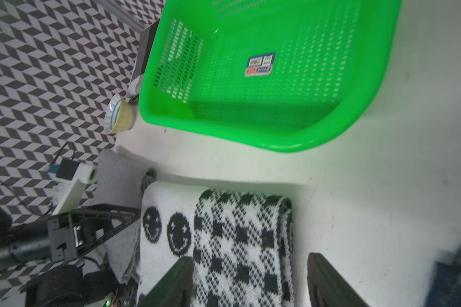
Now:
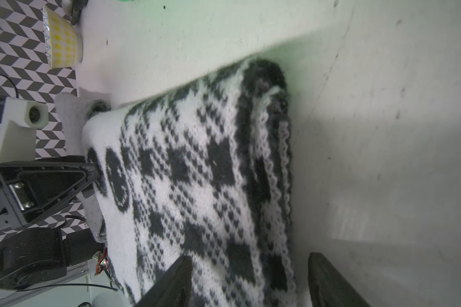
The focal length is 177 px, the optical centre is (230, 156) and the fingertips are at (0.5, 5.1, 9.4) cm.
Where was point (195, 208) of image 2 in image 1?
[247, 256]
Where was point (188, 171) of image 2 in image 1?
[248, 238]
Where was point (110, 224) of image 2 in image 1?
[151, 265]
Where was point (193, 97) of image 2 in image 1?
[254, 206]
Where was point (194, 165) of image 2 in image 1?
[252, 236]
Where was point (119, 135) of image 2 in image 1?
[195, 209]
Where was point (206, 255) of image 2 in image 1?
[250, 283]
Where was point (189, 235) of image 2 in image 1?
[241, 271]
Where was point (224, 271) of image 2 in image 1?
[261, 290]
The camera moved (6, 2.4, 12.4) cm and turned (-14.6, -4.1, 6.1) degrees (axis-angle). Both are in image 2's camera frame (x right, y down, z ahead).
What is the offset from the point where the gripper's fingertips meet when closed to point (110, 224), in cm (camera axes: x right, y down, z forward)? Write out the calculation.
Match in image 1: (151, 265)
Lens distortion: small
Without the rotation = (151, 265) rotated by (14.6, 4.1, -6.1) degrees = (182, 214)
Disparity in x = 182 − 110 = 72 px
Pixels from centre = 182 − 230 = -48 px
Depth = (focal length × move right − pixels from centre × move ahead) / disparity = (177 × 6 − (-48) × 12.4) / 72 = (1062 − (-595.2)) / 72 = 1657.2 / 72 = 23.0 cm
Right of the camera ≈ -15.7 cm
Down from the camera ≈ 8.3 cm
From the fingertips = (right, down, depth) − fingertips = (-15.7, 8.3, 23.0) − (0.5, 5.1, 9.4) = (-16.2, 3.2, 13.6) cm
Is that point where the fingertips would close? no
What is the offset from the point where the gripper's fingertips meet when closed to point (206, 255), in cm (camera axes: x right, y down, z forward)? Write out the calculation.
Match in image 1: (250, 283)
Lens distortion: small
Without the rotation = (250, 283) rotated by (14.6, 4.1, -6.1) degrees = (269, 222)
Disparity in x = 269 − 206 = 63 px
Pixels from centre = 269 − 230 = 39 px
Depth = (focal length × move right − pixels from centre × move ahead) / disparity = (177 × 6 − 39 × 12.4) / 63 = (1062 − 483.6) / 63 = 578.4 / 63 = 9.2 cm
Right of the camera ≈ -1.3 cm
Down from the camera ≈ 4.8 cm
From the fingertips = (right, down, depth) − fingertips = (-1.3, 4.8, 9.2) − (0.5, 5.1, 9.4) = (-1.8, -0.3, -0.2) cm
Is that point where the fingertips would close? yes
